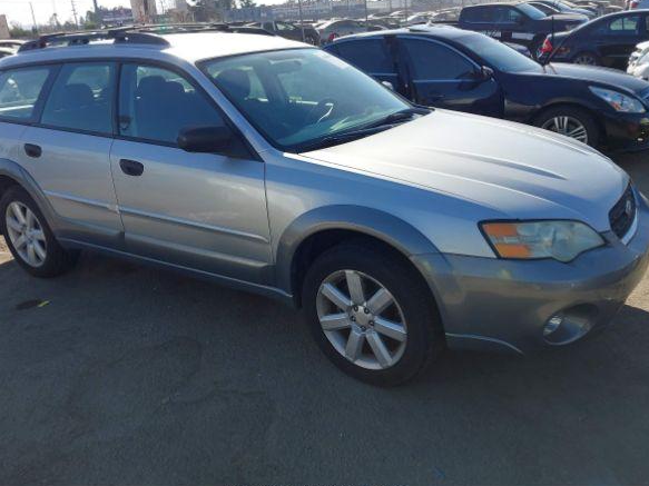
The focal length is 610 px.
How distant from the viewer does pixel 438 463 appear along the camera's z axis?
8.39 feet

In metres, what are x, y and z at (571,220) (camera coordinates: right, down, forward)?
(1.07, -0.10, 2.65)

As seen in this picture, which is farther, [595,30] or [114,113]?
[595,30]

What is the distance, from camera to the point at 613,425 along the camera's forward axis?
2693 mm

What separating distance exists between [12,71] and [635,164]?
6.21 m

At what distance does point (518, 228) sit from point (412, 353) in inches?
30.0

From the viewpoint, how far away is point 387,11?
7112 cm

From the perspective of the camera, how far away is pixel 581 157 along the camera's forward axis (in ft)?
10.9

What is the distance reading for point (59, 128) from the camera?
4111 millimetres

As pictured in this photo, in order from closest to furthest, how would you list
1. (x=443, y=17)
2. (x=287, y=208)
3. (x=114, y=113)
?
(x=287, y=208)
(x=114, y=113)
(x=443, y=17)

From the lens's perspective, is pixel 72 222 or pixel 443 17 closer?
pixel 72 222

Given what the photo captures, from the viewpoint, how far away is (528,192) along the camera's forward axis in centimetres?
272

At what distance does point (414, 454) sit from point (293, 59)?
2.59 meters

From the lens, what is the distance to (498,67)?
6728 millimetres

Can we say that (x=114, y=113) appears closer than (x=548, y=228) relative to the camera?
No

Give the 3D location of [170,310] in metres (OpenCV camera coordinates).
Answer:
(-1.03, 0.45, 4.07)

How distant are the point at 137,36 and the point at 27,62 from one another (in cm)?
115

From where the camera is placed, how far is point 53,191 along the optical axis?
4.18 meters

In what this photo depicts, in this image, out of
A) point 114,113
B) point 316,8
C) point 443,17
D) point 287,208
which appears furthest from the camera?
point 316,8

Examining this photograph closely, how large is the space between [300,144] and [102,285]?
2.22 metres

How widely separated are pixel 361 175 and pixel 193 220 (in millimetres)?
1108

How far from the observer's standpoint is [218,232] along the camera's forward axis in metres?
3.37

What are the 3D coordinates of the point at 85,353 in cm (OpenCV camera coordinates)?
(-142, 66, 362)
